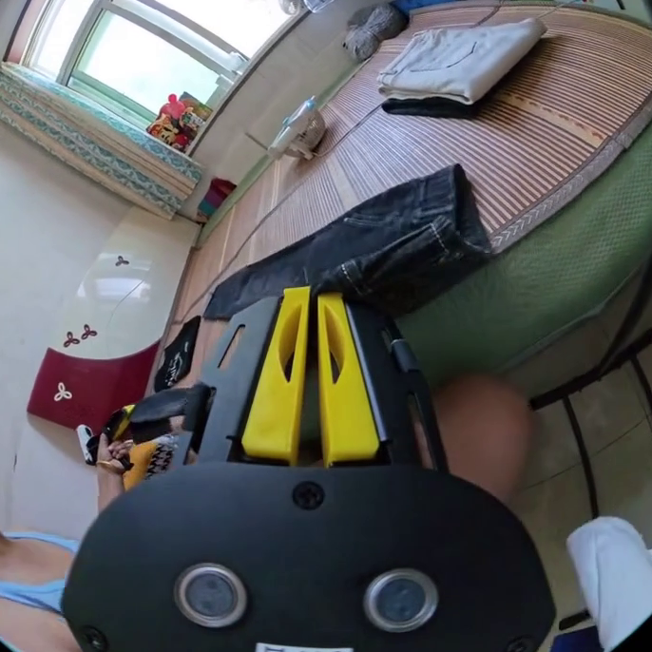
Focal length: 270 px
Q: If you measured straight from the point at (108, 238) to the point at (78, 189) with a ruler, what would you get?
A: About 0.61 meters.
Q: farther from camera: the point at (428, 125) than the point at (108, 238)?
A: nope
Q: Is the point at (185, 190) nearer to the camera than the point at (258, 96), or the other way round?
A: The point at (258, 96) is closest.
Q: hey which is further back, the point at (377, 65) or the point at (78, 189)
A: The farther one is the point at (78, 189).
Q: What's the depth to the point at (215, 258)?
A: Approximately 1.41 meters.
